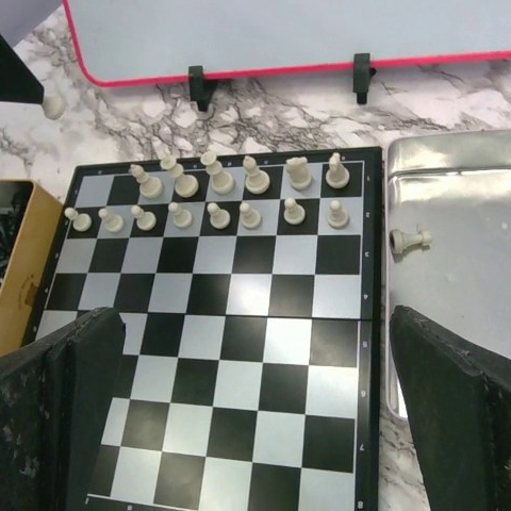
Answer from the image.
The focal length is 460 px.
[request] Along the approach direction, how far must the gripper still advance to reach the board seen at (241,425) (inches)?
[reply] 1.2 in
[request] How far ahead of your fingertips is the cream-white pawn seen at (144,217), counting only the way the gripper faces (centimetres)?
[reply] 19.1 cm
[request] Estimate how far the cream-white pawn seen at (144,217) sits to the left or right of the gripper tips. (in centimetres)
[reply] left 9.9 cm
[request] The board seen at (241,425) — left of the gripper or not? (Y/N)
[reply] Y
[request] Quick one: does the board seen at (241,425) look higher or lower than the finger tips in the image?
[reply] lower
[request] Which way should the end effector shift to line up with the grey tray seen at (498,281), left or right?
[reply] right
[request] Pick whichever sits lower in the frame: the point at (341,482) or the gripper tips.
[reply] the point at (341,482)
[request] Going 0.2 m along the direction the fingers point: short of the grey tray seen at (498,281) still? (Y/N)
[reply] N
